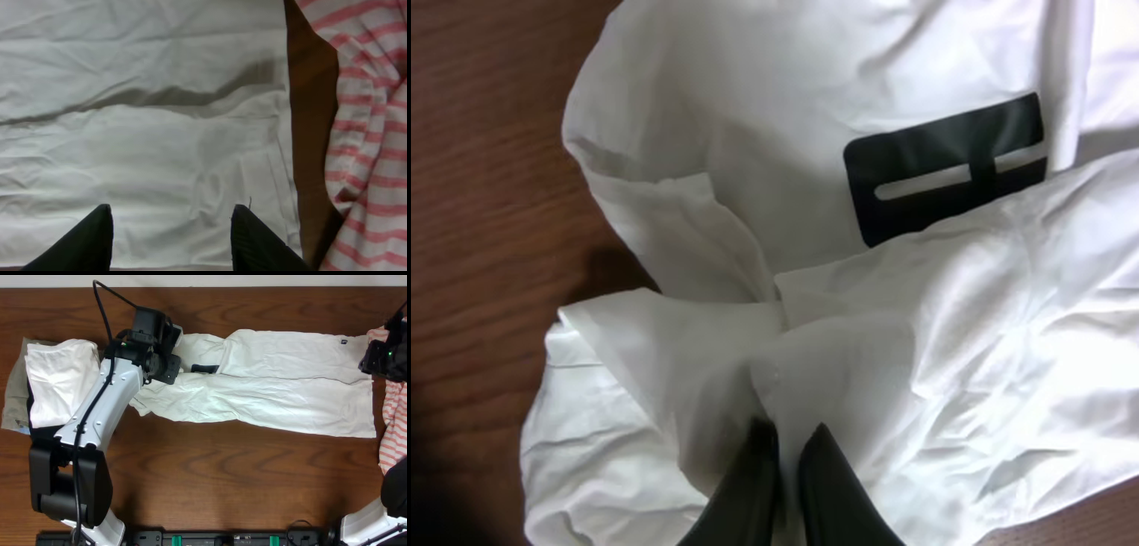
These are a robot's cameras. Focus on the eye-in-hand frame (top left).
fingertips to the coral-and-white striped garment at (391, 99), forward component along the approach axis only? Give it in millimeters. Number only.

129

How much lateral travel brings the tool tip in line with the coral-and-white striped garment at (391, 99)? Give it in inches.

right 7

